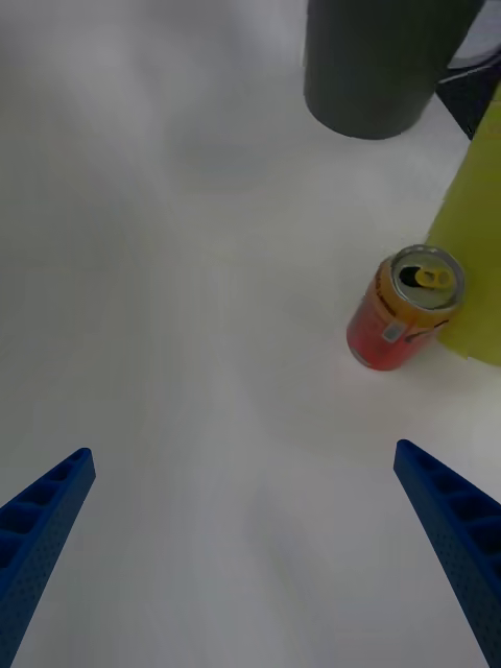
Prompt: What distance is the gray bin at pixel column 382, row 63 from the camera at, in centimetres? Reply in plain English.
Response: The distance between the lens and the gray bin at pixel column 382, row 63 is 41.6 centimetres.

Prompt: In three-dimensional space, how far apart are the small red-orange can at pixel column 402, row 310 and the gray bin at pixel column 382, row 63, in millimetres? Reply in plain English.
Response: Straight-line distance, the small red-orange can at pixel column 402, row 310 to the gray bin at pixel column 382, row 63: 297 millimetres.

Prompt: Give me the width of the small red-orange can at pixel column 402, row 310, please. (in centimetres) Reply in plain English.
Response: Side to side, the width of the small red-orange can at pixel column 402, row 310 is about 5.8 centimetres.

